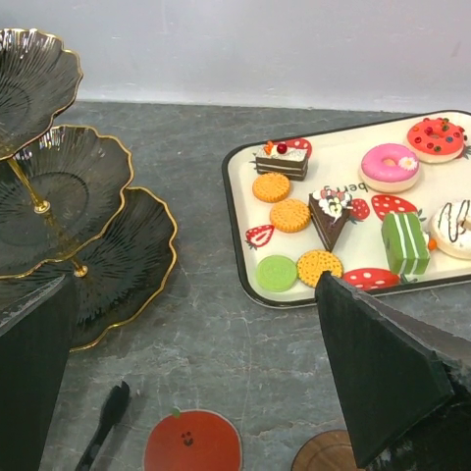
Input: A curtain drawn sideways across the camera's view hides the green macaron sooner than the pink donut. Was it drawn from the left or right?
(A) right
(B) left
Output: (B)
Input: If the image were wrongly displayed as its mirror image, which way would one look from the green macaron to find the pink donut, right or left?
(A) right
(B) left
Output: (B)
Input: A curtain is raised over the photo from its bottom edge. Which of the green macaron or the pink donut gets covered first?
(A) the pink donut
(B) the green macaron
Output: (B)
